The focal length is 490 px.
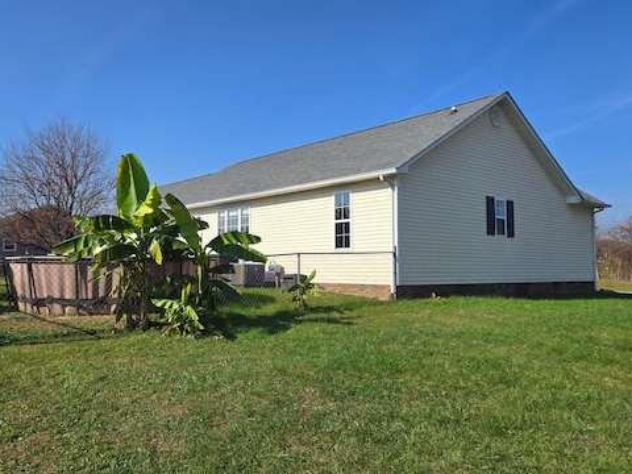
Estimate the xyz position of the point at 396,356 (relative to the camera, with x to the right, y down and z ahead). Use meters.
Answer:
(1.05, 1.55, 6.43)

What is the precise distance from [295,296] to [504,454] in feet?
24.1

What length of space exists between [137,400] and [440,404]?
294 centimetres

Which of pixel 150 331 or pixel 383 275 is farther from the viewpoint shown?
pixel 383 275

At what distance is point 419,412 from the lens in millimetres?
4439

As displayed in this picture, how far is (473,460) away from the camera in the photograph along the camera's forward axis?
3.54 metres

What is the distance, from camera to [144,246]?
27.7 ft

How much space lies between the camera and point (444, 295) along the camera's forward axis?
46.7 feet

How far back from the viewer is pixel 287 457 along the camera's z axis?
3.60 meters

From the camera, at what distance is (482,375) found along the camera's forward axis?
5.58 meters

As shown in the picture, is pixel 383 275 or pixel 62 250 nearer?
pixel 62 250

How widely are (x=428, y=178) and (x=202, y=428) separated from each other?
11.3 m

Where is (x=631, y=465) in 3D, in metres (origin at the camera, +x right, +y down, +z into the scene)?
(2.21, 1.60, 3.47)

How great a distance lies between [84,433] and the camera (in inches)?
159

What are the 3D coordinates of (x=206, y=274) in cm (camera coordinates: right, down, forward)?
(-191, 65, 854)

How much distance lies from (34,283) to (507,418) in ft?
31.0

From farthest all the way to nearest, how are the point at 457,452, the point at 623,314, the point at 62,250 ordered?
the point at 623,314
the point at 62,250
the point at 457,452

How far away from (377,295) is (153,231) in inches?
263

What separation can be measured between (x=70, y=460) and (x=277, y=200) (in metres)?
13.5

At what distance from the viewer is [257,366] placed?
6019 millimetres

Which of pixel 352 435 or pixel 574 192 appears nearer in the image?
pixel 352 435

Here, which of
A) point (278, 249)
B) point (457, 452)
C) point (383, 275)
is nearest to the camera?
point (457, 452)

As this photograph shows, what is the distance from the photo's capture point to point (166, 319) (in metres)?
8.70
